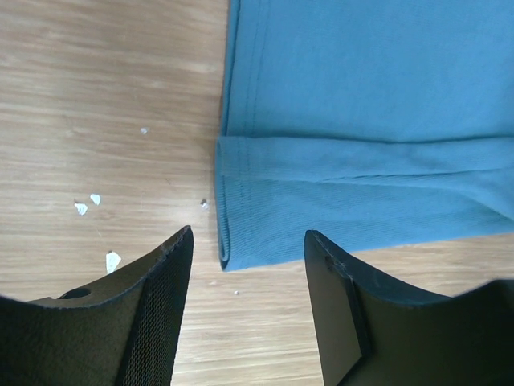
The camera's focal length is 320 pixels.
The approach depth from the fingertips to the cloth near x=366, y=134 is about 9.0 cm.
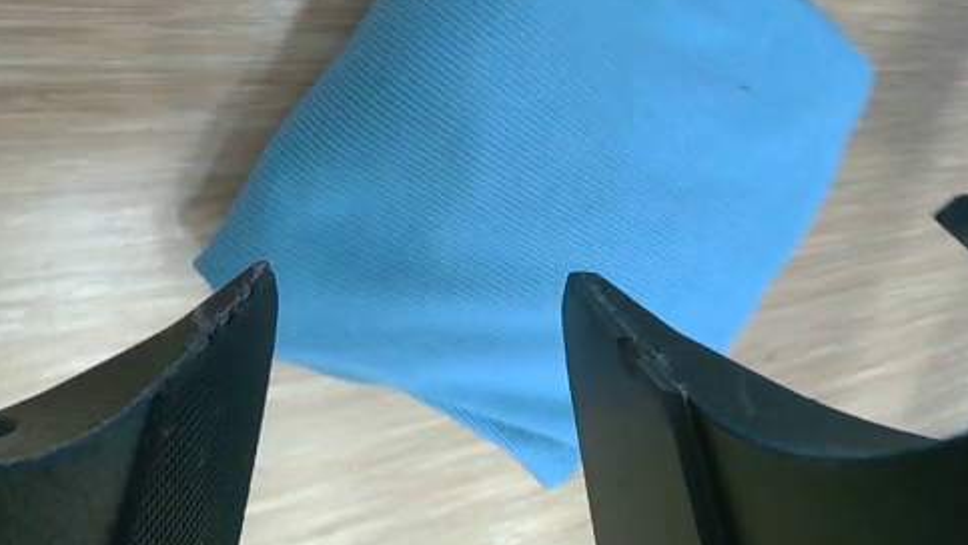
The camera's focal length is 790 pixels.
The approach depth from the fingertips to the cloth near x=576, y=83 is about 6.3 cm.
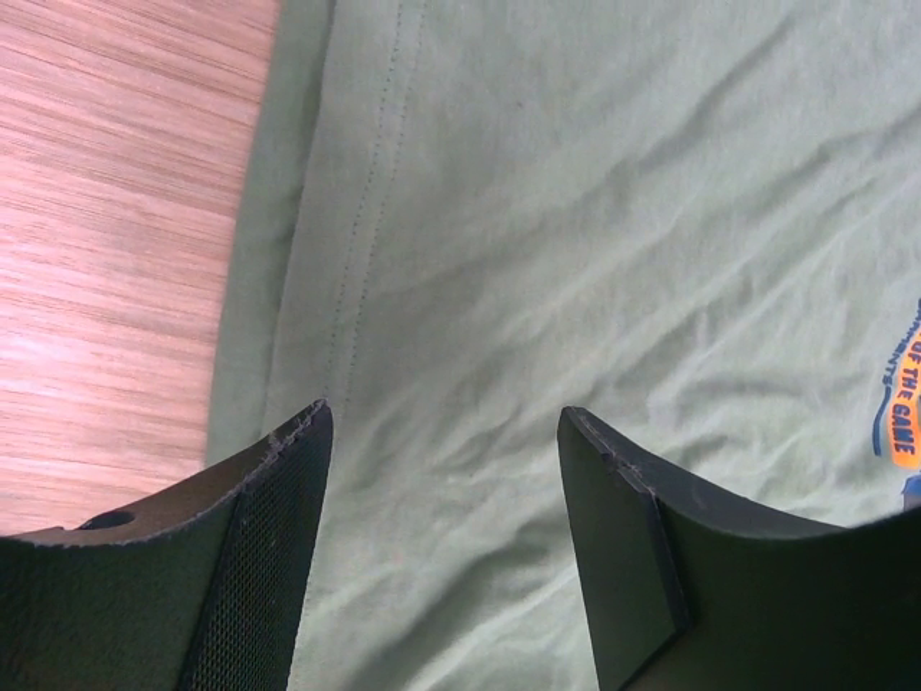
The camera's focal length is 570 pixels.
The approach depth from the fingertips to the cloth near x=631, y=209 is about 6.4 cm.
